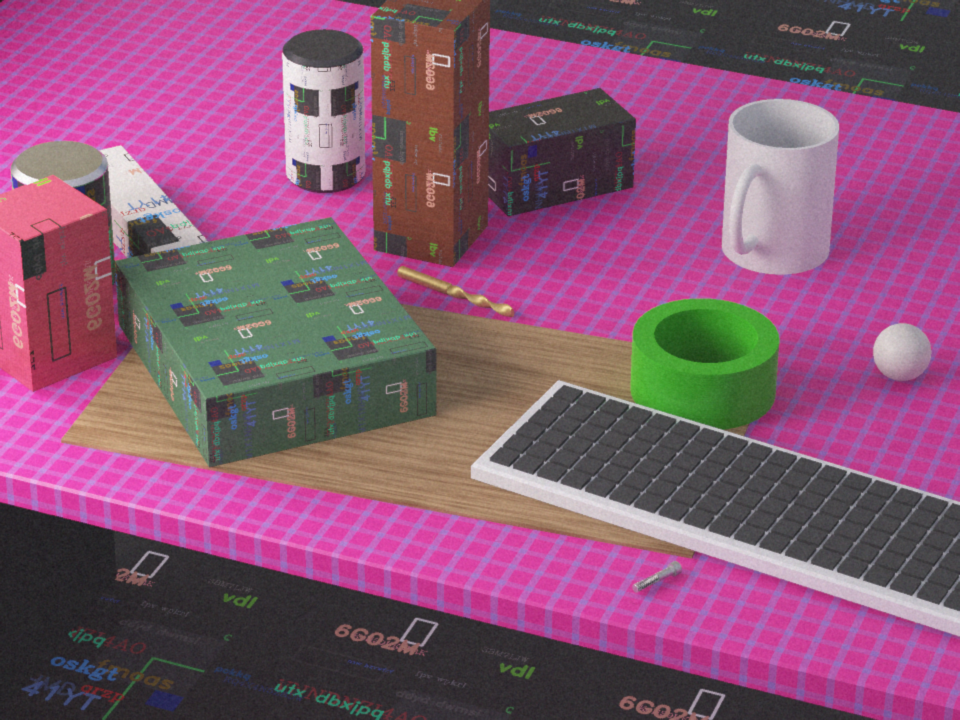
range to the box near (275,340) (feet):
7
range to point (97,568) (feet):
11
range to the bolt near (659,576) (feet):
7
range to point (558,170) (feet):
8
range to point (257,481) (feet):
7
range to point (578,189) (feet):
8
